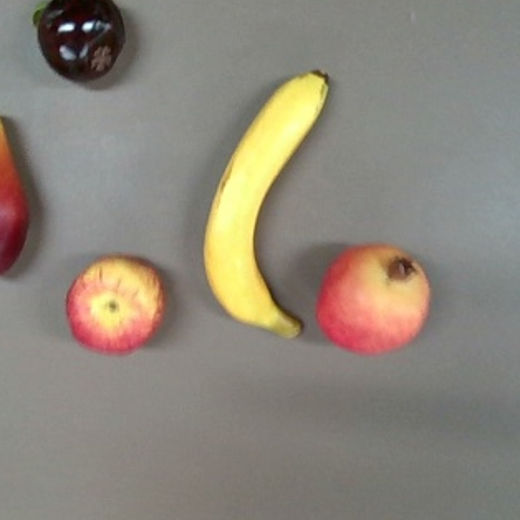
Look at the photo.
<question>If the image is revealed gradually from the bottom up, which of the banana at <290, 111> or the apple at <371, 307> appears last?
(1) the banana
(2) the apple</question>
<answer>1</answer>
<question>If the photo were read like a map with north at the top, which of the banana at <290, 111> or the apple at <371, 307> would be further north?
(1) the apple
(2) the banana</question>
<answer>2</answer>
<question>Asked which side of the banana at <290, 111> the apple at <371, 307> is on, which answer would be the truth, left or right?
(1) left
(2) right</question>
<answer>2</answer>
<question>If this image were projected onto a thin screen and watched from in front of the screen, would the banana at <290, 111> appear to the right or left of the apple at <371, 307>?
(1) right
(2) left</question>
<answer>2</answer>
